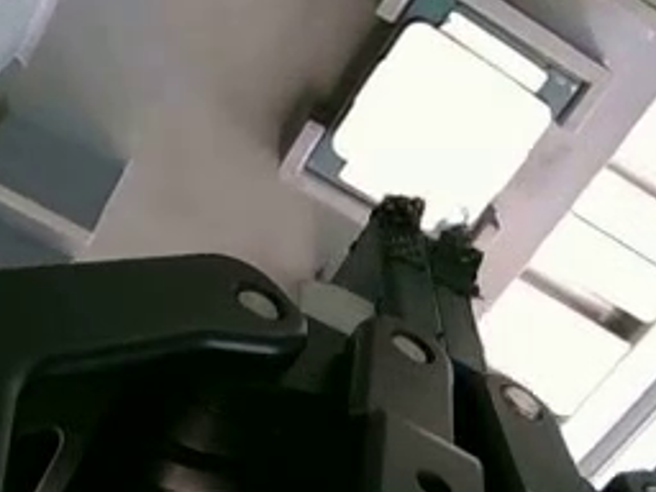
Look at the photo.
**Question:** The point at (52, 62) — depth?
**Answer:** 26.2 centimetres from the camera.

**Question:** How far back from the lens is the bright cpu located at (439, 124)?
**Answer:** 25.1 centimetres from the camera.

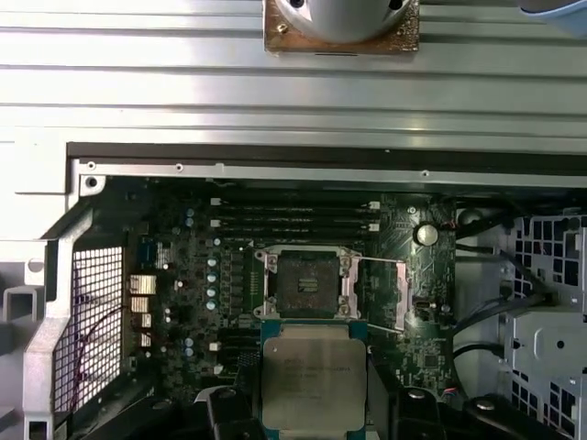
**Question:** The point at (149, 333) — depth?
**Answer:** 33.9 centimetres from the camera.

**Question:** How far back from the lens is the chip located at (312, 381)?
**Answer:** 14.9 centimetres from the camera.

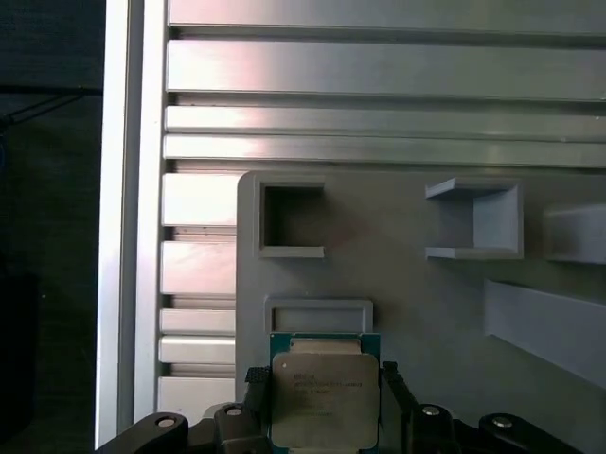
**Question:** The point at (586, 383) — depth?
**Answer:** 21.4 centimetres from the camera.

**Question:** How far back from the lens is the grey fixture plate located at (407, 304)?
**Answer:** 21.3 centimetres from the camera.

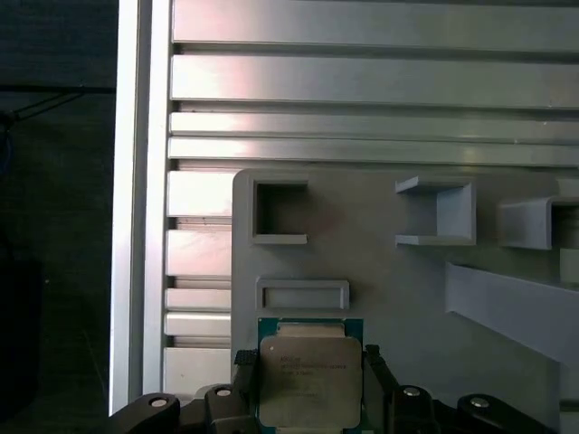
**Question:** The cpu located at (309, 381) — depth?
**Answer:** 14.7 centimetres from the camera.

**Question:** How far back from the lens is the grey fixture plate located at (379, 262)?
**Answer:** 23.6 centimetres from the camera.

